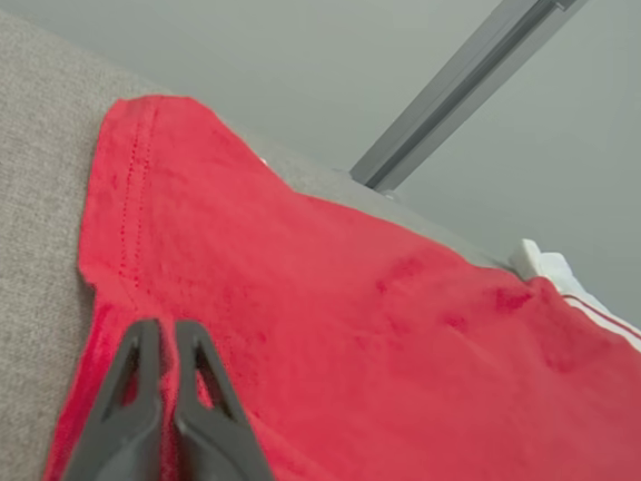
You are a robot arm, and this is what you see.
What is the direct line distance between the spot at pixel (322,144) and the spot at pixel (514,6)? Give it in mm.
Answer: 201
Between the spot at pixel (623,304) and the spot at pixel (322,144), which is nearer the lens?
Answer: spot at pixel (322,144)
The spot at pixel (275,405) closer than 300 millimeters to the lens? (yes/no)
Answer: Yes
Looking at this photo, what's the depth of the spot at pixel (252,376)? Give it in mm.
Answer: 135
